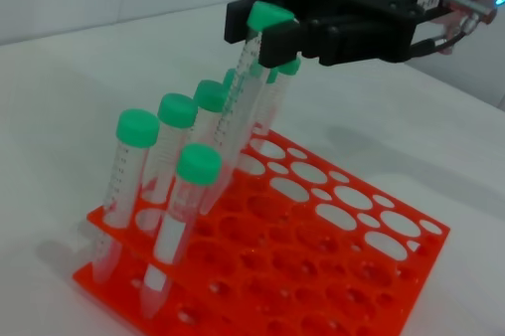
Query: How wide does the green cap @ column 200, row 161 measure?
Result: 2.0 centimeters
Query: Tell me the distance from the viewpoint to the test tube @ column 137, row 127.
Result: 29.2 centimeters
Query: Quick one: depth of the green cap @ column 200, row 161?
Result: 28.4 centimeters
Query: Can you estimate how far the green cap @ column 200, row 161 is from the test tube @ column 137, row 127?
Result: 3.5 centimeters
